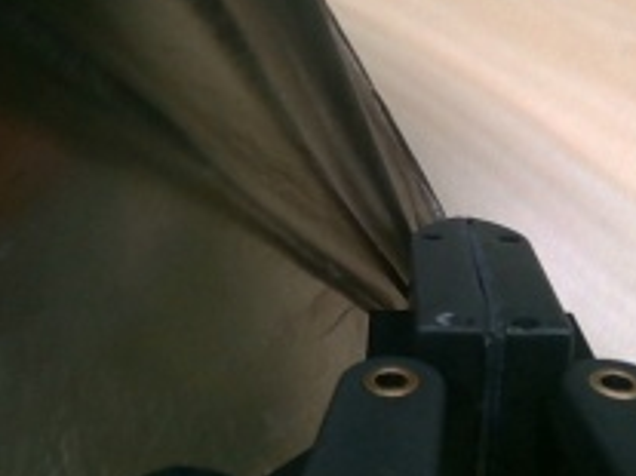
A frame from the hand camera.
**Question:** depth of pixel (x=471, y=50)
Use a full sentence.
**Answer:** Pixel (x=471, y=50) appears at a camera distance of 25.5 centimeters.

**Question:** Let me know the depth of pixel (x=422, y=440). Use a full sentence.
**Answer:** The distance between the lens and pixel (x=422, y=440) is 6.2 centimeters.

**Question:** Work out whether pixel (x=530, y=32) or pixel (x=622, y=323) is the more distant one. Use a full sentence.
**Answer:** For pixel (x=530, y=32) versus pixel (x=622, y=323), the deeper object is pixel (x=530, y=32).

